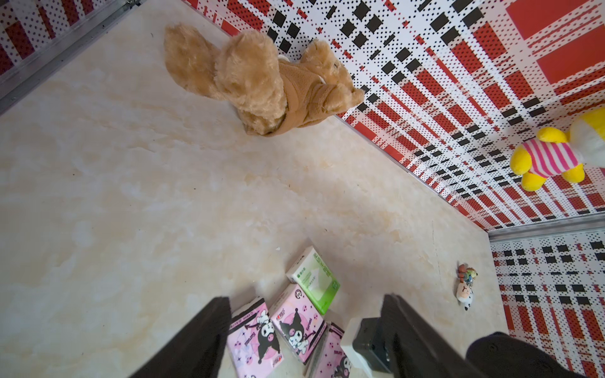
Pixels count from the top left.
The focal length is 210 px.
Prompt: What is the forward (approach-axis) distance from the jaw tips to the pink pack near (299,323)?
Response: 4.3 inches from the fingertips.

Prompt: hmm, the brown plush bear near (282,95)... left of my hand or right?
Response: My answer: left.

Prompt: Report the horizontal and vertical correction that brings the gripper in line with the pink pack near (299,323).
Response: Move 0.3 inches to the left and 7.4 inches down to align with the pink pack near (299,323).

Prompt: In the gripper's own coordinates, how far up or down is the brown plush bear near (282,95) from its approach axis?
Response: Looks like 2.5 inches up.

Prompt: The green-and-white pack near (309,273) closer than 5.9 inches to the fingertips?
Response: nope

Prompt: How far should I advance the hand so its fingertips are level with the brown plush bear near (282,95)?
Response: Estimated 9.2 inches.

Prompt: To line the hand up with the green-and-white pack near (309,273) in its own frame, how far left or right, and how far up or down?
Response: Aligning the claw with the green-and-white pack near (309,273) in the tool frame takes 0.3 inches to the right and 6.2 inches down.

